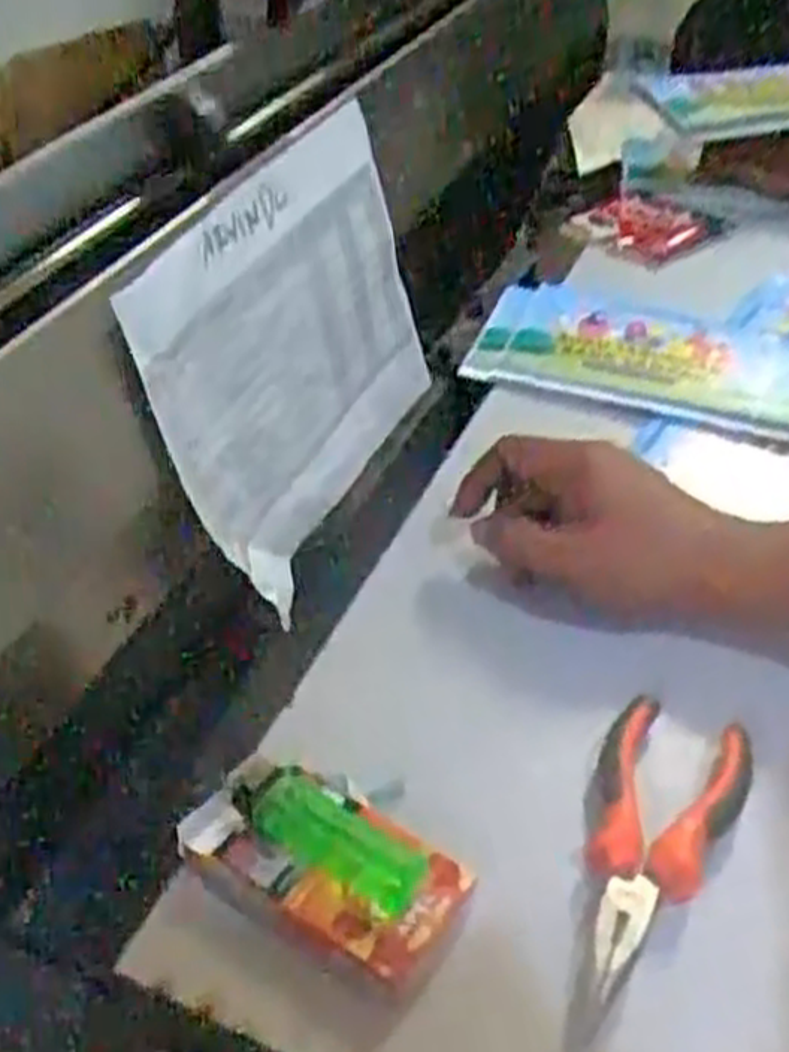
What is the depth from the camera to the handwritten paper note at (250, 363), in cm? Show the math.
Opposite edges: (357, 103), (284, 626)
Actual size across the line of sight ≈ 32.0 cm
Apparent size = √((357 − 284)² + (626 − 103)²) = 528 px
Focal length ≈ 1140 px
Distance from the camera = focal length × actual size ÷ apparent size = 1140 × 32.0 ÷ 528 = 69.1 cm
